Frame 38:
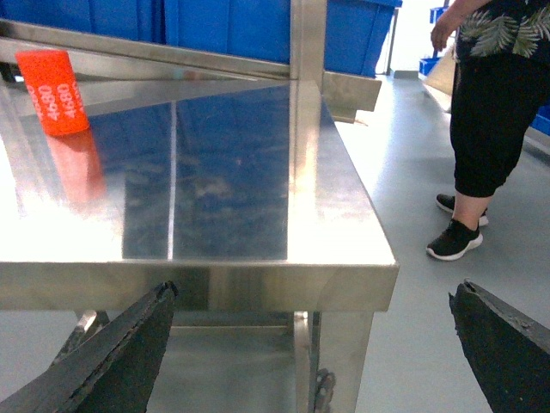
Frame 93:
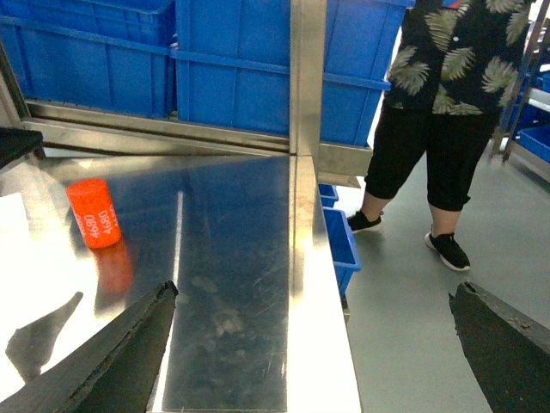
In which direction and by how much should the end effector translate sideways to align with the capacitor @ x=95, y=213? 9.8 inches left
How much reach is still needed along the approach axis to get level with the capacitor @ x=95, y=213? 11.8 inches
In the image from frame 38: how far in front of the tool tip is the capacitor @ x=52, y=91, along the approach 11.8 inches
